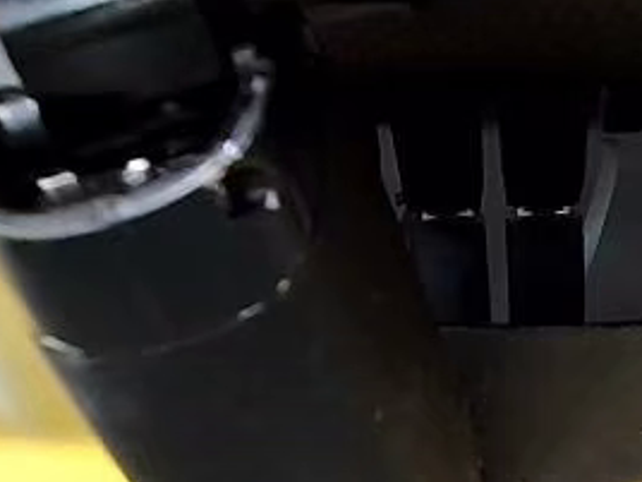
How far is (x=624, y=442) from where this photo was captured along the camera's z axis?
8.1 centimetres

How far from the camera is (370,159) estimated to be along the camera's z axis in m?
0.06

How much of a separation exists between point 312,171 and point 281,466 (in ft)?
0.08

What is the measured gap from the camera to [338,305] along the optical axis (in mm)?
57

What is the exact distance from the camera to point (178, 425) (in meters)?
0.06

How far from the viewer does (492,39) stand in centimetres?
6.5

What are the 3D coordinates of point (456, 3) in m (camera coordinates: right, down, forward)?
(0.010, -0.018, 0.057)

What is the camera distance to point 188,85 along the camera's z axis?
0.06 m

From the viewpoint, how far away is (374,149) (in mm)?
66

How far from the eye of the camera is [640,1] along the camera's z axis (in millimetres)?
54

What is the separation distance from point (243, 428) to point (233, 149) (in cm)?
2.2

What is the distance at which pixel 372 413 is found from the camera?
0.06m

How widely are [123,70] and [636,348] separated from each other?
0.06 m

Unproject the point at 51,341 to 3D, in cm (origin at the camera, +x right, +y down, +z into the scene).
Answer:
(-1.9, 0.8, 5.8)

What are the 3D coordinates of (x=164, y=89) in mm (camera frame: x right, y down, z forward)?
(-11, -11, 58)

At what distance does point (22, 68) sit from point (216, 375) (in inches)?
0.99
